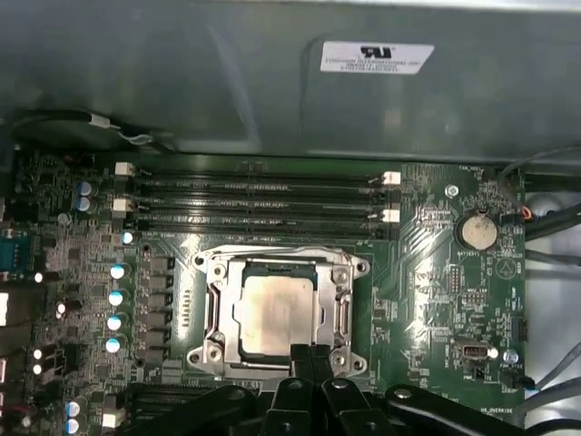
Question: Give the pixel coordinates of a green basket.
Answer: no green basket visible

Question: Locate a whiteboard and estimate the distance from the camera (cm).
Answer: not found

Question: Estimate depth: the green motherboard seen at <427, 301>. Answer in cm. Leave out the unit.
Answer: 20.7

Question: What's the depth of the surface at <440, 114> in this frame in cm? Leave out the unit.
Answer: 14.3

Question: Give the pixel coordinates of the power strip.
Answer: not in frame

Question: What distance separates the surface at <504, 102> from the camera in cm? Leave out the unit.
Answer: 12.8

